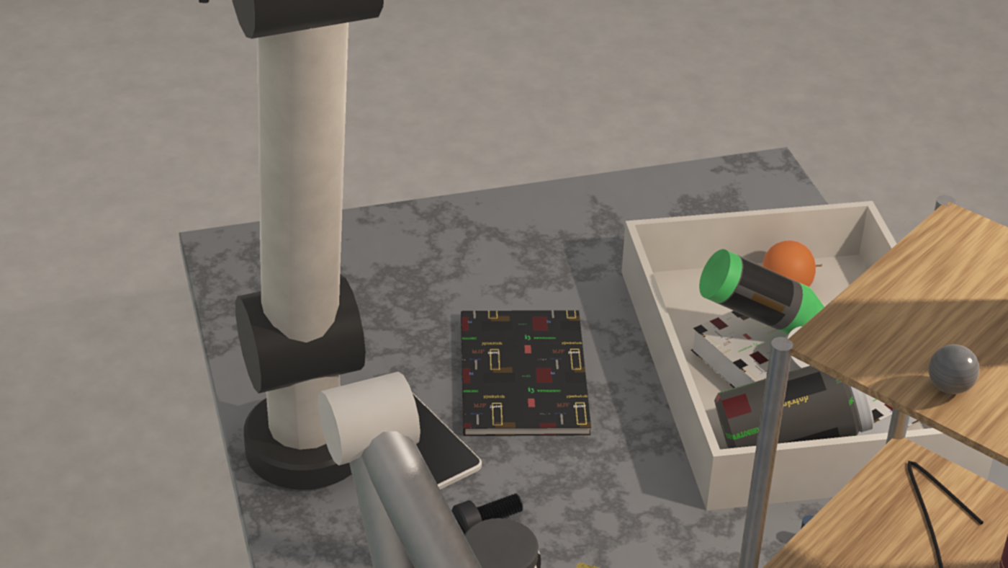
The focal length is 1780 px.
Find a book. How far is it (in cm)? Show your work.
Position in the image: (523, 373)
Opposite edges: (462, 374), (584, 372)
Apparent span = sqrt((584 - 462)**2 + (374 - 372)**2) = 122 px
True span ~ 13.4 cm
Depth = focal length * true span / apparent span = 1780 * 13.4 / 122 = 195.5 cm
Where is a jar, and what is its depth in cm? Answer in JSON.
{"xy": [803, 410], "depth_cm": 178.5}
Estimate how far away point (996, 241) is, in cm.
133.9
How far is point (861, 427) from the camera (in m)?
1.802
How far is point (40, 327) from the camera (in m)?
3.236
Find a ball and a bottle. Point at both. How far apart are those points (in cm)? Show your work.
Ball: at (953, 369), depth ~ 117.9 cm
Bottle: at (757, 292), depth ~ 188.8 cm
Offset in the image plane ~ 5.6 cm
Depth offset = 188.8 - 117.9 = 70.9 cm
Straight-line distance = sqrt(offset in the image plane**2 + depth offset**2) = sqrt(5.6**2 + 70.9**2) = 71.1 cm
